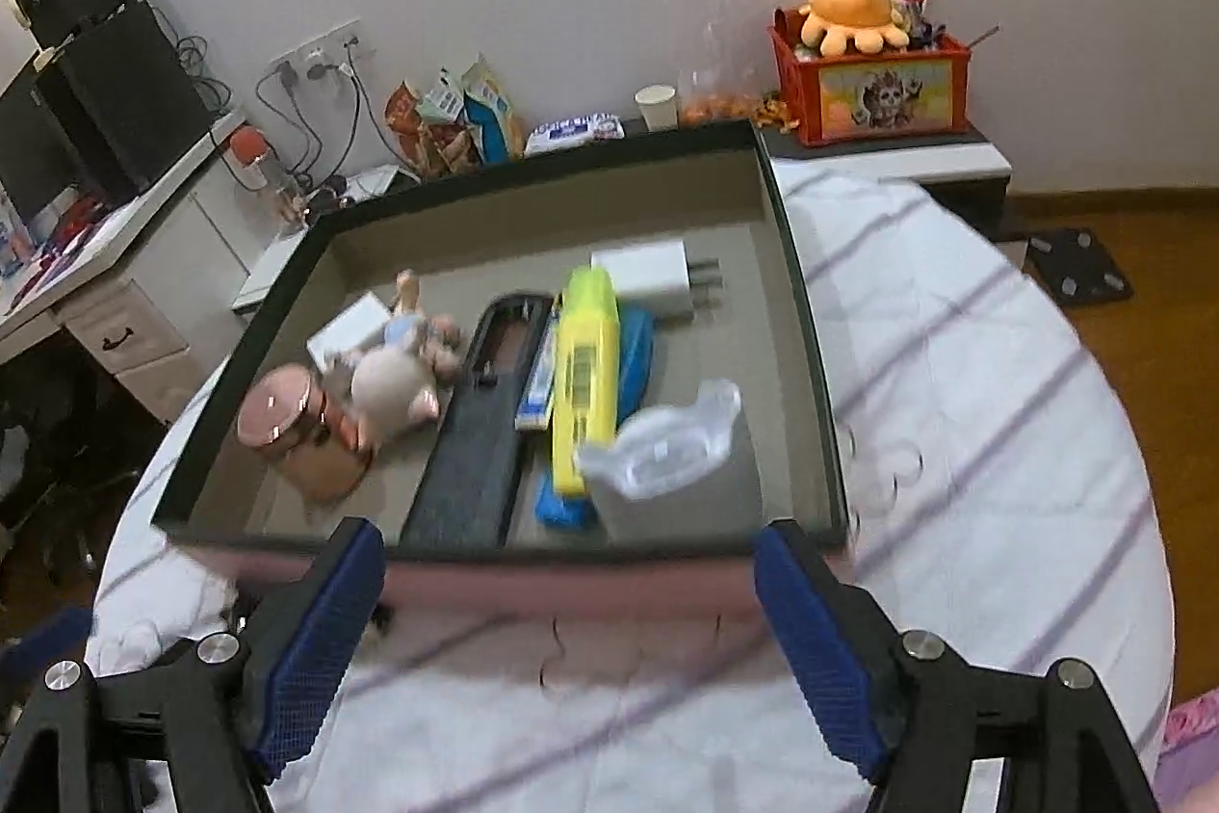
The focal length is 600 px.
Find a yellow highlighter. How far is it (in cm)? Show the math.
Position in the image: (589, 312)
Opposite edges: (555, 380), (617, 383)
Apparent size = √((617 − 555)² + (383 − 380)²) = 62 px
True size ≈ 2.5 cm
Depth = focal length × true size ÷ apparent size = 600 × 2.5 ÷ 62 = 24.2 cm
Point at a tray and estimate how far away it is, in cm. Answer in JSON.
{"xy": [488, 234], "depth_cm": 35.6}
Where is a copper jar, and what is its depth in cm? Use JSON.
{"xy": [290, 421], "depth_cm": 23.6}
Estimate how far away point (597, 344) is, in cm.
23.8
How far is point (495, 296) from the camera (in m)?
0.334
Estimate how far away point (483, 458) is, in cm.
24.4
